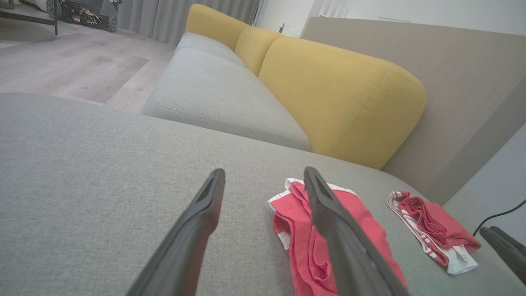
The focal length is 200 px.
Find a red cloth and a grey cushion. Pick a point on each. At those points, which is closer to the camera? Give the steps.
Red cloth: at (437, 223), depth ≈ 36.2 cm
Grey cushion: at (104, 167), depth ≈ 23.6 cm
Comparison: 23.6 < 36.2
Closer: grey cushion
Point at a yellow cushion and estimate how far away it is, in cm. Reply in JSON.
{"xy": [351, 97], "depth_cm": 67.2}
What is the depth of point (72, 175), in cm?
21.1
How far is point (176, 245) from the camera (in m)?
0.064
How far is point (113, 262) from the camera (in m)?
0.162
